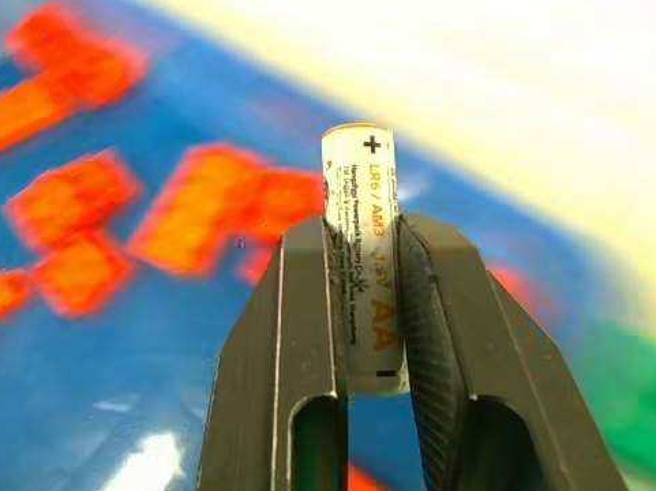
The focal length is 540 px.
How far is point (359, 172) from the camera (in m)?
0.097
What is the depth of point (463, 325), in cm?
6.4
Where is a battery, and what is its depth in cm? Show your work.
Position in the image: (358, 149)
Edges: (357, 123), (370, 391)
Apparent span = sqrt((370 - 357)^2 + (391 - 123)^2) = 268 px
Physical span ≈ 4.8 cm
Distance from the camera = focal length * physical span / apparent span = 540 * 4.8 / 268 = 9.7 cm
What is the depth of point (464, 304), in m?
0.067
